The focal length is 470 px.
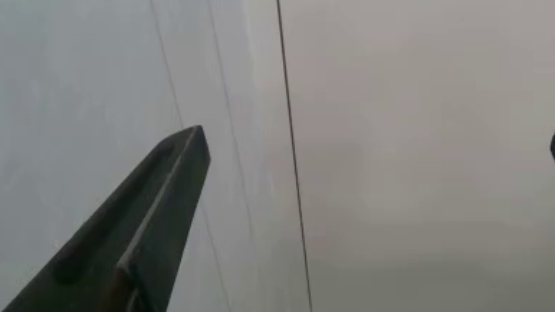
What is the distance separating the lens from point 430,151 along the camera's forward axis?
0.616 metres

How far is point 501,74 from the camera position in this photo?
53.6cm

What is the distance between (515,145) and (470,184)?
8.7 centimetres

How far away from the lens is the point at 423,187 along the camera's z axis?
0.658 m

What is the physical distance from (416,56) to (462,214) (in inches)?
10.99

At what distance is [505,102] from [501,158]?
8.7 cm

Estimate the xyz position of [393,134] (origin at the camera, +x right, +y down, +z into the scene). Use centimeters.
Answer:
(15.2, -2.8, 59.8)

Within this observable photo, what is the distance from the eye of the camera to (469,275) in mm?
750

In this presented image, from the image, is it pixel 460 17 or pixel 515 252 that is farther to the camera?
pixel 515 252

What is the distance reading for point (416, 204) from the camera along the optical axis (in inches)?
26.80

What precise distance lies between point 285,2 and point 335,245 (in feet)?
1.313

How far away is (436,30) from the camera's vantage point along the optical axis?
521 mm

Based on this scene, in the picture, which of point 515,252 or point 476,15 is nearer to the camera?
point 476,15

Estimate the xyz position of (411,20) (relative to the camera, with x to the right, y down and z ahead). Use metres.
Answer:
(0.151, -0.152, 0.511)

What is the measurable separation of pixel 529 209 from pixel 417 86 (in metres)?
0.276

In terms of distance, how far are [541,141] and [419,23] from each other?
0.230 m

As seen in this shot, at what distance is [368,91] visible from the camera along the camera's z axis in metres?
0.567

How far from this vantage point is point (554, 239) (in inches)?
26.01

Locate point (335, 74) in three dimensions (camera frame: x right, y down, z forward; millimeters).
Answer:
(71, -98, 557)

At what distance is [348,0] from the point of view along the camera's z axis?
1.639 ft
